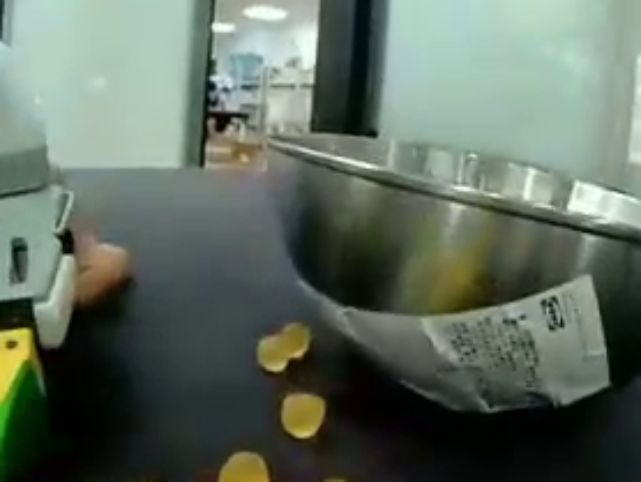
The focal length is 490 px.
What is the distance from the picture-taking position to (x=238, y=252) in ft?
1.098

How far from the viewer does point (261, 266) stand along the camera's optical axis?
0.313 metres

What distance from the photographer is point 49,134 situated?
5.065 feet

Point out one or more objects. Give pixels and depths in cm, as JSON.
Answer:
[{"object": "bowl", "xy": [499, 259], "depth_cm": 11.2}]

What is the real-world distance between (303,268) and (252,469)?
2.74 inches

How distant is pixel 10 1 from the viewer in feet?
4.383

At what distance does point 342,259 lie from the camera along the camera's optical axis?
5.69 inches

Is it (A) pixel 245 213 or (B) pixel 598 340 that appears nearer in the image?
(B) pixel 598 340

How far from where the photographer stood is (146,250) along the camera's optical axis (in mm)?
309

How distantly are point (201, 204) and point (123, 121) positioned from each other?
137.3 centimetres

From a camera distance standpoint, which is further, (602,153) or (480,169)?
(602,153)

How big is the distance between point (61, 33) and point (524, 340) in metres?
1.809

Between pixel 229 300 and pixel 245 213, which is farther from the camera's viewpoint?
pixel 245 213

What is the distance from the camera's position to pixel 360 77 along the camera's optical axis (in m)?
0.906

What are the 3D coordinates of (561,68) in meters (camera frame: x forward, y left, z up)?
(0.570, -0.336, 0.226)

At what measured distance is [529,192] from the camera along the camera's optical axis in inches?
9.49

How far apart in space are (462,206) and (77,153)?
1783 millimetres

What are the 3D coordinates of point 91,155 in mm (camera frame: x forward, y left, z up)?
(1635, 832, 326)
